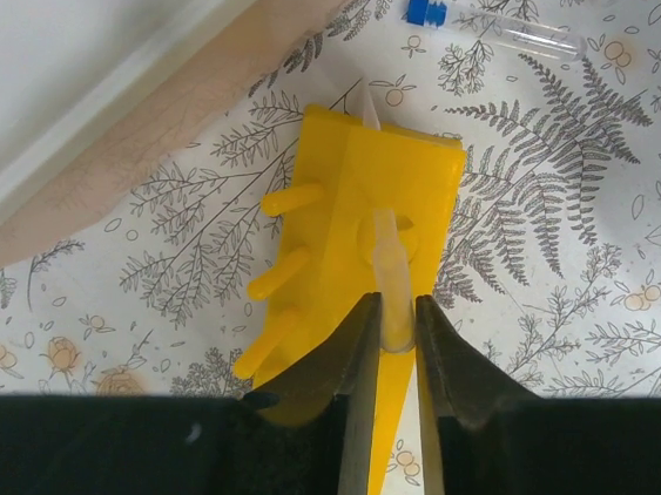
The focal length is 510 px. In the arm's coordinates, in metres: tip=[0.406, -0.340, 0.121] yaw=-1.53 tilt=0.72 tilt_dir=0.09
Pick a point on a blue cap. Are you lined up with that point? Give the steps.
Blue cap: at (426, 13)
Going straight down, the gripper lands at: (399, 299)
Error right in the picture ≈ 0.007 m
Error up in the picture ≈ 0.109 m
Picture right, in the arm's axes = (cos(yaw), sin(yaw)) = (cos(-1.53), sin(-1.53)) = (0.041, -0.999)
Picture up, in the arm's axes = (-sin(yaw), cos(yaw)) = (0.999, 0.041)
Move = error right × picture right + error up × picture up = 0.007 × (0.041, -0.999) + 0.109 × (0.999, 0.041) = (0.109, -0.003) m
Goal = tip + move = (0.406, -0.340) + (0.109, -0.003) = (0.515, -0.343) m
Length of the move = √(0.109² + (-0.003)²) = 0.109 m
Lined up (within 0.02 m)? 0.109 ≥ 0.02, so no
